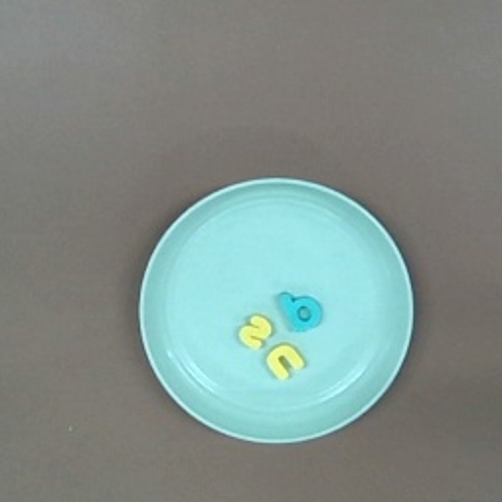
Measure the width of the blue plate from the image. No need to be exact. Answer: About 20 cm
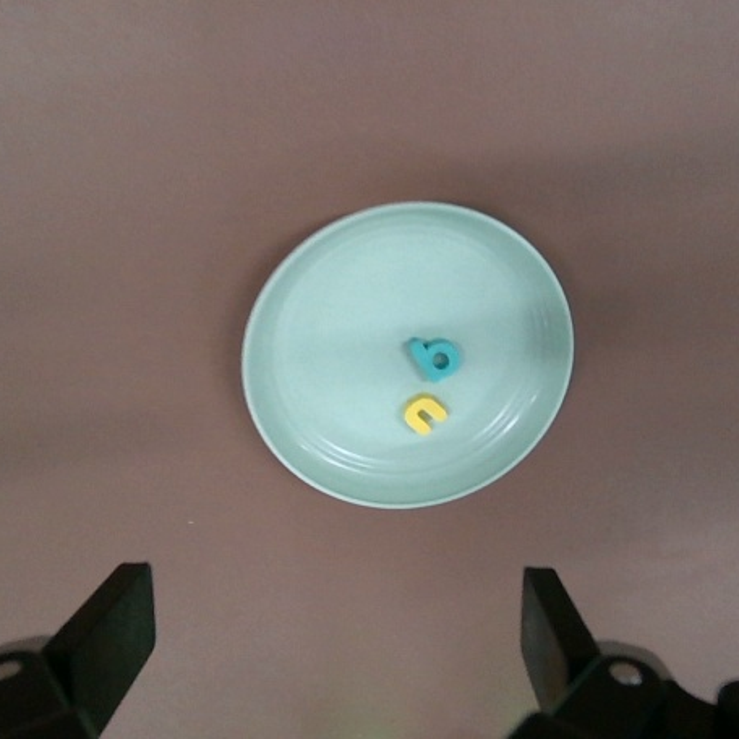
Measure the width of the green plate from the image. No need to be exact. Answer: About 20 cm
